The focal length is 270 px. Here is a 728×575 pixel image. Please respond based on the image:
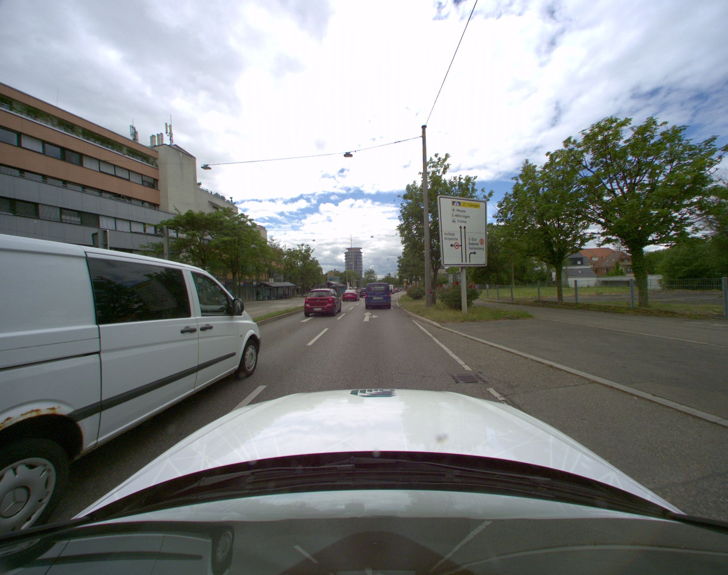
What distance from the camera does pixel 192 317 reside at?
325cm

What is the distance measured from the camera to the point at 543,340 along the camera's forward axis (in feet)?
21.6

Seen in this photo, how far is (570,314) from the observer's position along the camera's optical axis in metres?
10.5

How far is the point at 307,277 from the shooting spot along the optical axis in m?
76.0

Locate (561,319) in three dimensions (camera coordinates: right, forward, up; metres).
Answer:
(6.68, 9.46, -1.16)

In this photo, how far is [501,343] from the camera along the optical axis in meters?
6.55

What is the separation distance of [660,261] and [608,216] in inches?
1412

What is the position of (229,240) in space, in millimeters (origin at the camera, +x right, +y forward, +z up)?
(-17013, 33083, 5399)

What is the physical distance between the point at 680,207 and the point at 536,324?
7.30 meters

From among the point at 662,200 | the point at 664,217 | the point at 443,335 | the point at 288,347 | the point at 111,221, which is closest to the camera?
the point at 288,347

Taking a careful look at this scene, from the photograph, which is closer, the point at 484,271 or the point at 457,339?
the point at 457,339

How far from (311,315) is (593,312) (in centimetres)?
1306

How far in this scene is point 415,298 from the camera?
28.5m

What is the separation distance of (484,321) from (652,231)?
23.2 ft

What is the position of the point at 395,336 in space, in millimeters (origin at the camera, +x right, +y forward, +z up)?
(821, 8453, -1540)

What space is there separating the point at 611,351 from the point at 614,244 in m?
8.19

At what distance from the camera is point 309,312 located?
47.8 feet

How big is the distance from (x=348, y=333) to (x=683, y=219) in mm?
13147

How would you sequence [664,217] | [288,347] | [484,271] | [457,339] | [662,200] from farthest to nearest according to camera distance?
[484,271] → [662,200] → [664,217] → [457,339] → [288,347]

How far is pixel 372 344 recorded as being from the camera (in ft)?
24.1

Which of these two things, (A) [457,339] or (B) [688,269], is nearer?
(A) [457,339]

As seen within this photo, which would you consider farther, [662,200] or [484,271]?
[484,271]

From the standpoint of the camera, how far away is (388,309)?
62.4 feet
